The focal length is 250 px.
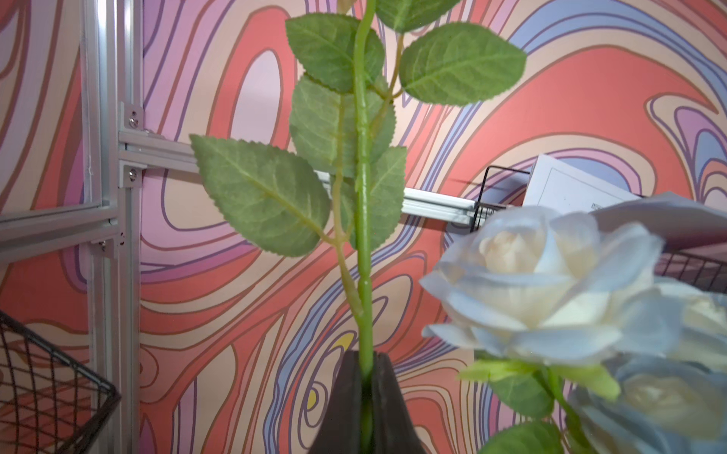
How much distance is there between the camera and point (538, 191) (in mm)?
302

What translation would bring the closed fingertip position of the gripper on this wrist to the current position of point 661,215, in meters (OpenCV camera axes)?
(0.221, -0.056, 0.093)

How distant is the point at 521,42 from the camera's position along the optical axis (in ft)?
1.087

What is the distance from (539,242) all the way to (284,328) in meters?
0.374

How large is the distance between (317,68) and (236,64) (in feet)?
0.921

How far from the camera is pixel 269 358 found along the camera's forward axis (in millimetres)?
390

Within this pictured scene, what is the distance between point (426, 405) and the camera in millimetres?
417

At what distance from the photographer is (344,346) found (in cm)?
39.6

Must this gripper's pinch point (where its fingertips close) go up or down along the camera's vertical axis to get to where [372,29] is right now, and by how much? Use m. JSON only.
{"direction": "up", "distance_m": 0.118}

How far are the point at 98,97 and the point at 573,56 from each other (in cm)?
57.3

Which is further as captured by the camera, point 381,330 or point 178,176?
point 381,330

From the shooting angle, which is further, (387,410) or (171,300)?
(171,300)

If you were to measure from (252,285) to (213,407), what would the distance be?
20.1cm

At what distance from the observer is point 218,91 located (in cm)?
31.3

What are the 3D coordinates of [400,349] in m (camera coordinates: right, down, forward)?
(0.058, 0.185, 0.401)

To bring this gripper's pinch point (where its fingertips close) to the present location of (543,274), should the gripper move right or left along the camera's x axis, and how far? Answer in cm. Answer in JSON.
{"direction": "right", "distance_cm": 5.8}

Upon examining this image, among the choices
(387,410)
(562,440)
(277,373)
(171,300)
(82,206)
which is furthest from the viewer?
(277,373)

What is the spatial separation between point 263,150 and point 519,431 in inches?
6.51

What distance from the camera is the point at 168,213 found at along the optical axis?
33.6cm

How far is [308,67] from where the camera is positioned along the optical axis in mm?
101

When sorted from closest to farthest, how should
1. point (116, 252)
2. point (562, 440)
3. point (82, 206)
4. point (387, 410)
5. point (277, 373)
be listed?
point (387, 410) → point (562, 440) → point (82, 206) → point (116, 252) → point (277, 373)

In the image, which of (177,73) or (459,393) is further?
(459,393)

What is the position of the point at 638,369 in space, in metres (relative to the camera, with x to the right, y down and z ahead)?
(0.131, 0.065, 0.121)

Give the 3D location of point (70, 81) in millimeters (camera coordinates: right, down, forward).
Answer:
(-299, -135, 257)

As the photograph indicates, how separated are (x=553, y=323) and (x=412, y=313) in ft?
1.081

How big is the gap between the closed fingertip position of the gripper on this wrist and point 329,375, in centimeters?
35.7

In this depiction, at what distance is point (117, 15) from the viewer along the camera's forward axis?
0.266 metres
